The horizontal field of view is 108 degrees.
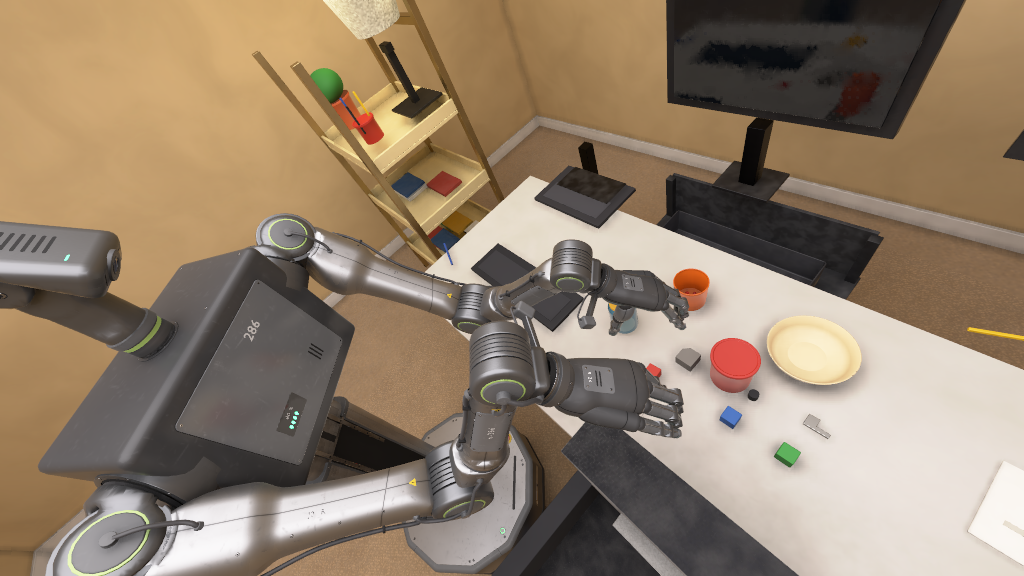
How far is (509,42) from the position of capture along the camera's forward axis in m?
2.79

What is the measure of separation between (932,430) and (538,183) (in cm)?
136.2

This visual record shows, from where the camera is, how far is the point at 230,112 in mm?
1950

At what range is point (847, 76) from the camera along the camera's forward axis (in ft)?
2.85

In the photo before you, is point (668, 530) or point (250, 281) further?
point (250, 281)

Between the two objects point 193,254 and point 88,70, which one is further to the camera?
point 193,254

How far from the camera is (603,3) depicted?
2096 mm

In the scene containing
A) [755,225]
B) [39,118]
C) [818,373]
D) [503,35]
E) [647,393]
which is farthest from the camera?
[503,35]

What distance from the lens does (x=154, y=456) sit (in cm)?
47.6

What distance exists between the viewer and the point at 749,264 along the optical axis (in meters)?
1.10

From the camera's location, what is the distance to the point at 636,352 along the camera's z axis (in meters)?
1.06

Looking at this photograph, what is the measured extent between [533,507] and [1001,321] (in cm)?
192.9

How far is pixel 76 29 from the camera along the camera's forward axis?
152.6 centimetres

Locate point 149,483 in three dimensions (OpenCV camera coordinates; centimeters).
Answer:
(-46.0, 24.8, 47.8)

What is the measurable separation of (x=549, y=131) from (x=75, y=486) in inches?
157.62

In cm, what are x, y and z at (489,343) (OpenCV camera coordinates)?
(-2.4, 6.0, 40.8)

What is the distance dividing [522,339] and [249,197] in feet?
7.86

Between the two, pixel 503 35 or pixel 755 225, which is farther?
pixel 503 35

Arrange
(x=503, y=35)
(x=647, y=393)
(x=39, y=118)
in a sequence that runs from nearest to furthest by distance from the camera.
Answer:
(x=647, y=393)
(x=39, y=118)
(x=503, y=35)

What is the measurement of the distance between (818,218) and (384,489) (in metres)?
1.42

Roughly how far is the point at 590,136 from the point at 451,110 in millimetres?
1653

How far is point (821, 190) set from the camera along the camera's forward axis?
1952mm

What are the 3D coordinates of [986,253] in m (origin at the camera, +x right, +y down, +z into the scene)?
(2.011, -0.146, 1.594)
